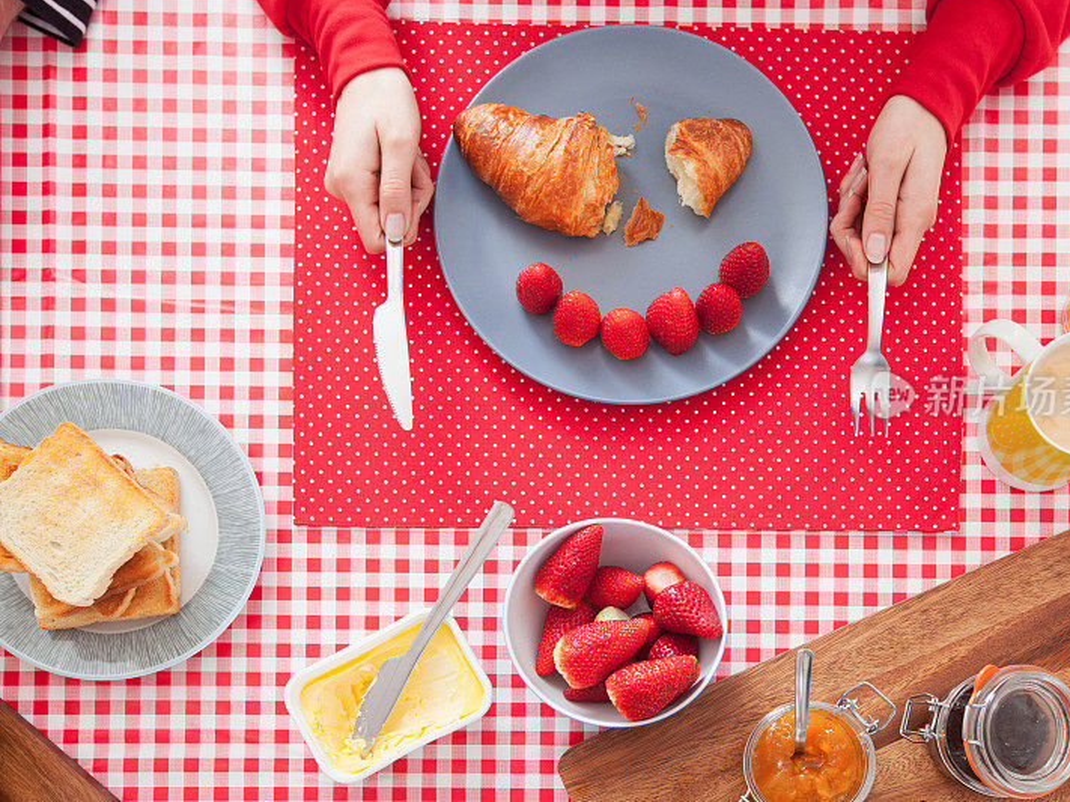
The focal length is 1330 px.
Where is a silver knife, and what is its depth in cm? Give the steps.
Pixel: (432, 623)
Edges: (354, 741), (507, 506)
Apparent size = √((507 - 354)² + (741 - 506)²) = 280 px
True size ≈ 18.1 cm
Distance = focal length · true size / apparent size = 1330 · 18.1 / 280 = 86.0 cm
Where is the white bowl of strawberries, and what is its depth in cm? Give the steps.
Pixel: (616, 622)
Edges: (507, 595), (721, 649)
Apparent size = √((721 - 507)² + (649 - 595)²) = 221 px
True size ≈ 14.0 cm
Distance = focal length · true size / apparent size = 1330 · 14.0 / 221 = 84.3 cm
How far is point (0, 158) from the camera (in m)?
0.923
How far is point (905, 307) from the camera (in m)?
0.924
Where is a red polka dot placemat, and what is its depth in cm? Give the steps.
Pixel: (620, 447)
Edges: (295, 348), (959, 352)
Apparent size = √((959 - 295)² + (352 - 348)²) = 664 px
True size ≈ 46.0 cm
Distance = focal length · true size / apparent size = 1330 · 46.0 / 664 = 92.1 cm
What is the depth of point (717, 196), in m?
0.892
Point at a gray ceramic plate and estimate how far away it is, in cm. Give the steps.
Pixel: (679, 246)
Edges: (486, 342), (781, 95)
Apparent size = √((781 - 486)² + (342 - 95)²) = 385 px
True size ≈ 26.2 cm
Distance = focal length · true size / apparent size = 1330 · 26.2 / 385 = 90.5 cm
